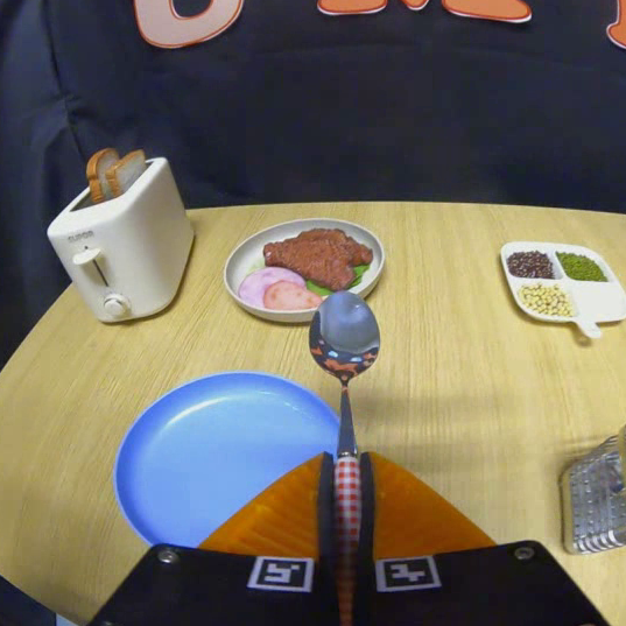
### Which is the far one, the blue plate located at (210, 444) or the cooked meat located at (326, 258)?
cooked meat

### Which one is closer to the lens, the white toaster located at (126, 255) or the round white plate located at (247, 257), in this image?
white toaster

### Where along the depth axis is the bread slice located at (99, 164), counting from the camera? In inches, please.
14.6

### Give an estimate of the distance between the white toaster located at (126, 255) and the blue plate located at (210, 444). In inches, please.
9.6

